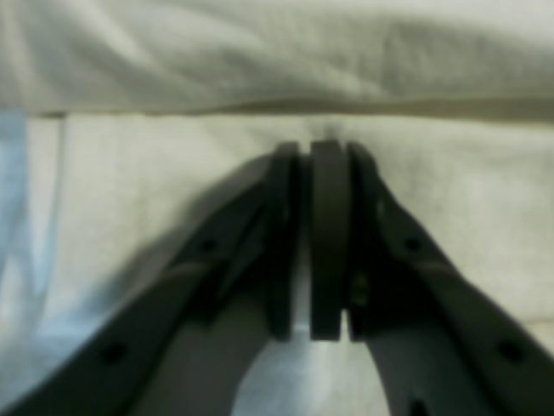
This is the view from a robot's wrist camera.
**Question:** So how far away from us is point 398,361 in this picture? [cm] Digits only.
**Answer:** 8.7

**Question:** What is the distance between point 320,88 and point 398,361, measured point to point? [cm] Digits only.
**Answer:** 6.8

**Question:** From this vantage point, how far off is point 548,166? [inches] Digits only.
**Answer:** 4.6

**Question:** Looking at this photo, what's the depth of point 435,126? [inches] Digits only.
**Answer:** 4.7

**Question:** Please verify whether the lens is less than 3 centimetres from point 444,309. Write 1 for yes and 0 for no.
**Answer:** 0

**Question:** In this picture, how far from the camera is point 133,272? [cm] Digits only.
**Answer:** 11.4

